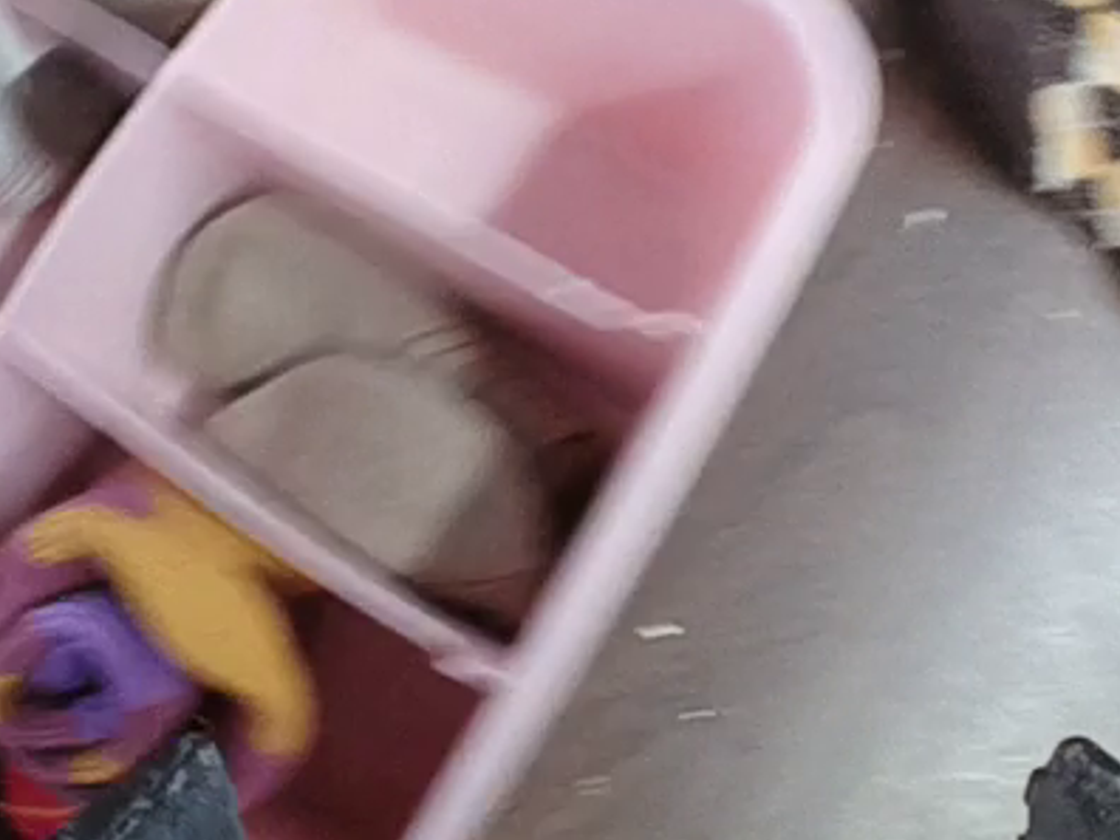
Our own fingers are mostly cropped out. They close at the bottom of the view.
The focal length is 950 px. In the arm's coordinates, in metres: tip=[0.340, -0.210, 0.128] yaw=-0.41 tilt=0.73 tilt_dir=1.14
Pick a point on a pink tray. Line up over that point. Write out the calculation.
Pink tray: at (558, 86)
Spot straight below the gripper: (621, 701)
Offset right in the picture ≈ -0.017 m
Offset up in the picture ≈ 0.139 m
Picture right, in the arm's axes = (cos(yaw), sin(yaw)) = (cos(-0.41), sin(-0.41)) = (0.917, -0.399)
Picture up, in the arm's axes = (-sin(yaw), cos(yaw)) = (0.399, 0.917)
Move = offset right · picture right + offset up · picture up = -0.017 · (0.917, -0.399) + 0.139 · (0.399, 0.917) = (0.040, 0.134) m
Target = tip + move = (0.340, -0.210) + (0.040, 0.134) = (0.380, -0.076) m
Length of the move = √(0.040² + 0.134²) = 0.140 m
Lined up before the move (within 0.02 m)? 0.140 ≥ 0.02, so no
